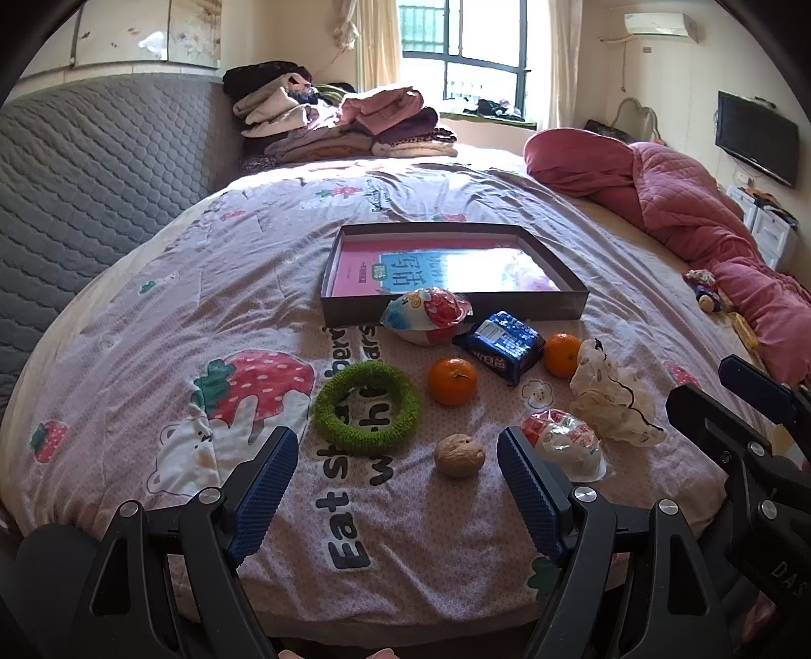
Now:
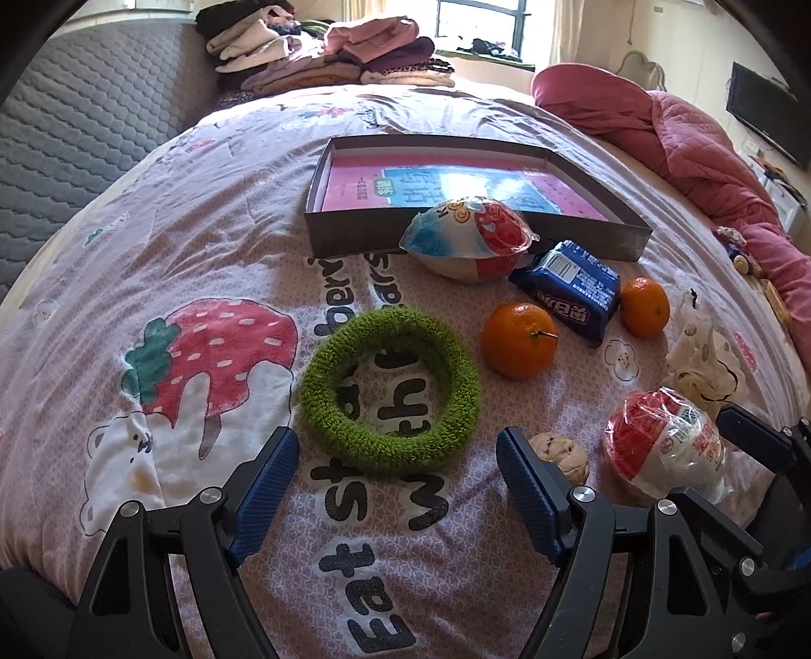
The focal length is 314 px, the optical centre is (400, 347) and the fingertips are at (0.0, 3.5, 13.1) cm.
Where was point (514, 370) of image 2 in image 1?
[443, 399]
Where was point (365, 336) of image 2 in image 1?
[352, 377]
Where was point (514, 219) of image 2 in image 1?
[451, 303]
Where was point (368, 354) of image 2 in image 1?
[355, 388]
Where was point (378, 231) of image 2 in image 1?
[370, 309]
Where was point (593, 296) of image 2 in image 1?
[510, 351]
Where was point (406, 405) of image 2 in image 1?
[376, 418]
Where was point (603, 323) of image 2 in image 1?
[517, 368]
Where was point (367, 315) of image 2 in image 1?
[355, 364]
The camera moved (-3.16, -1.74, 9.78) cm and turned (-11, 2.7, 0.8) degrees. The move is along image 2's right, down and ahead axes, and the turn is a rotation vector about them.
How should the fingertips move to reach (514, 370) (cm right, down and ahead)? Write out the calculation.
In image 1: (443, 399)
Lens distortion: small
With the camera's turn undone = (443, 399) rotated by (11, -2.7, -0.8) degrees = (428, 338)
Parallax in x = 428 - 514 = -86 px
Pixels from centre = 428 - 400 = 28 px
Depth = (focal length * move right - pixels from centre * move ahead) / parallax = (314 * (-3.16) - 28 * 9.78) / (-86) = (-992.24 - 273.84) / (-86) = -1266.08 / (-86) = 14.7 cm
Right of the camera ~ 5.6 cm
Down from the camera ~ 1.2 cm
From the fingertips = (right, down, depth) - fingertips = (5.6, 1.2, 14.7) - (0.0, 3.5, 13.1) = (5.6, -2.3, 1.6) cm
If I closed now, would that point be between the fingertips? no
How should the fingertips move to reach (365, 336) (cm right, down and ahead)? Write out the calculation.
In image 1: (352, 377)
Lens distortion: small
With the camera's turn undone = (352, 377) rotated by (11, -2.7, -0.8) degrees = (337, 317)
Parallax in x = 337 - 365 = -28 px
Pixels from centre = 337 - 400 = -63 px
Depth = (focal length * move right - pixels from centre * move ahead) / parallax = (314 * (-3.16) - (-63) * 9.78) / (-28) = (-992.24 - (-616.14)) / (-28) = -376.1 / (-28) = 13.4 cm
Right of the camera = (x - centre x) * depth / focal length = (365 - 400) * 13.4 / 314 = -1.5 cm
Down from the camera = (y - centre y) * depth / focal length = (336 - 347) * 13.4 / 314 = -0.5 cm
From the fingertips = (right, down, depth) - fingertips = (-1.5, -0.5, 13.4) - (0.0, 3.5, 13.1) = (-1.5, -4.0, 0.3) cm
If I closed now, would that point be between the fingertips? no
